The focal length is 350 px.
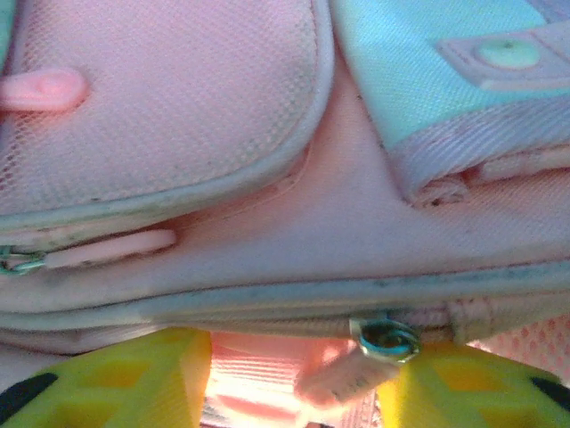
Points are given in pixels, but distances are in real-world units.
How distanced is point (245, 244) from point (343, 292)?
0.076 feet

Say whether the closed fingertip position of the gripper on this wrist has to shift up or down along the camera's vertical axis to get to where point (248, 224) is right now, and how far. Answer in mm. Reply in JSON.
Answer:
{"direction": "up", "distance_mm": 32}

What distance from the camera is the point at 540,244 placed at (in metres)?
0.07

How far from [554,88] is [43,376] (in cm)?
11.7

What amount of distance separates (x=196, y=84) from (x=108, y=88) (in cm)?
2.5

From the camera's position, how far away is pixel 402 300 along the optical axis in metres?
0.07

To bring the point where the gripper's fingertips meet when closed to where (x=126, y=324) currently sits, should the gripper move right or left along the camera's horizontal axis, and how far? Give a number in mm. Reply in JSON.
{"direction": "left", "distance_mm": 38}

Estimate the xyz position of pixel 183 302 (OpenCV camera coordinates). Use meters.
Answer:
(-0.022, 0.019, 0.076)

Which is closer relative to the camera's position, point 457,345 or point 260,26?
point 457,345

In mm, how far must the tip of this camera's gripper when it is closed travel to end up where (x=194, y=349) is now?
26

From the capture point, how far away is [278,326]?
7.7 cm

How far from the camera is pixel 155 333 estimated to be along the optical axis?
8.1cm

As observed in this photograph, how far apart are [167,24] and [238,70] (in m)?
0.03

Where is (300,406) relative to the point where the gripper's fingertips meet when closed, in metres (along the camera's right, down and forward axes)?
(0.003, 0.019, 0.002)

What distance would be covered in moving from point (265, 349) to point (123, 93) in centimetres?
7.7

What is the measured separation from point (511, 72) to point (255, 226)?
0.222ft

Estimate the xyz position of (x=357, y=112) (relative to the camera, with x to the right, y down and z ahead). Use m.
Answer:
(0.019, -0.026, 0.090)

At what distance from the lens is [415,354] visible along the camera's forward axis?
0.07 m

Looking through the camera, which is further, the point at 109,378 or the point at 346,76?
the point at 346,76

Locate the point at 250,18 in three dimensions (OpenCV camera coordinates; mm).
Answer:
(-10, -56, 98)

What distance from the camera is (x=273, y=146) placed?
0.08 metres

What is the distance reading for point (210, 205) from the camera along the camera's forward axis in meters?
0.08

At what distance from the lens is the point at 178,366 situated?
0.07 m

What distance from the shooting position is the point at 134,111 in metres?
0.09
